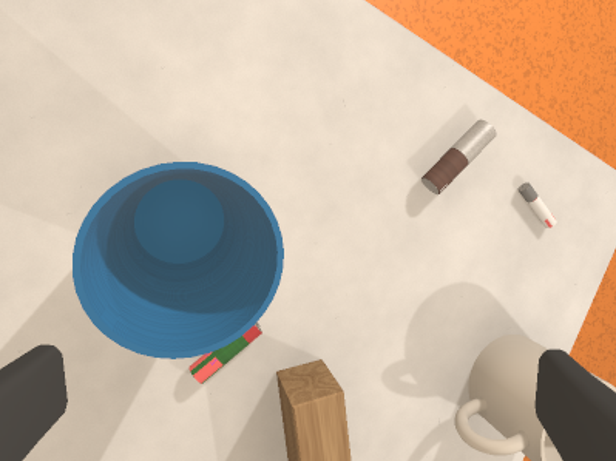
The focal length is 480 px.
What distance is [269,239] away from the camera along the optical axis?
22.9 centimetres

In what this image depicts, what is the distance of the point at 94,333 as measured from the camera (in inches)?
12.32

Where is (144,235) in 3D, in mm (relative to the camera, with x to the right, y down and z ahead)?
(-101, 2, 306)

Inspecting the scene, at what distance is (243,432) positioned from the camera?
13.89 inches

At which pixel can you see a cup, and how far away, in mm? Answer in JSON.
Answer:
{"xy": [178, 259], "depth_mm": 314}

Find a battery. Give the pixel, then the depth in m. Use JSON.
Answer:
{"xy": [221, 356], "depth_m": 0.323}

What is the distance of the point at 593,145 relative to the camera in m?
1.173

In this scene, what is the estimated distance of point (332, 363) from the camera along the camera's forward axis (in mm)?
362

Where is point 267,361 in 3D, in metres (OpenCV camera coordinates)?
(-0.027, 0.092, 0.348)

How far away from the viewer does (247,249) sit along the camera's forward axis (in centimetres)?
26.5

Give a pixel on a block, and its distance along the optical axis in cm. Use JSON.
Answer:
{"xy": [317, 437], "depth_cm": 31.3}

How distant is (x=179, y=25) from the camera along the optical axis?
291mm

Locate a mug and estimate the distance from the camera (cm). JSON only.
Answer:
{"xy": [511, 404], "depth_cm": 35.1}

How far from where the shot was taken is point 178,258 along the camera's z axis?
314 mm
